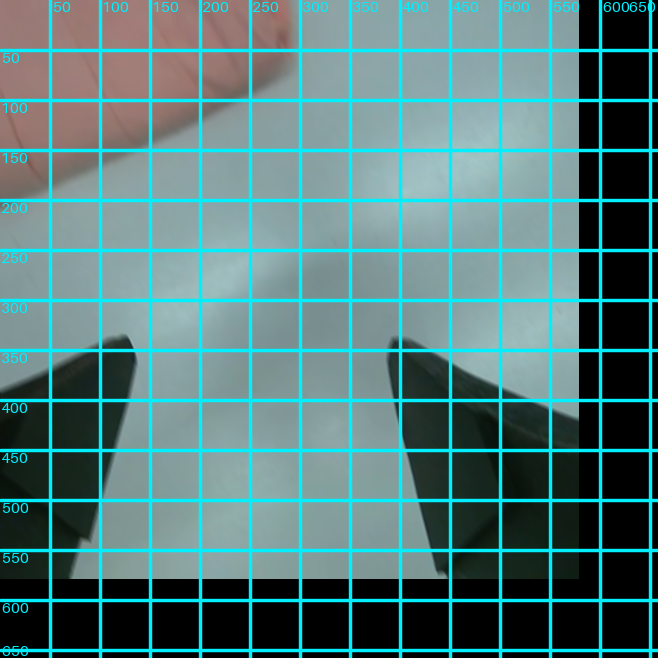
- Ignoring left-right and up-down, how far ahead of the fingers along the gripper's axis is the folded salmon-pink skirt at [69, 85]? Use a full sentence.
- The approach depth from the fingertips to the folded salmon-pink skirt at [69, 85] is about 7.4 in.
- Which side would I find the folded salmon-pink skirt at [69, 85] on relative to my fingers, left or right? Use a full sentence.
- From the hand's current position, the folded salmon-pink skirt at [69, 85] is to the left.
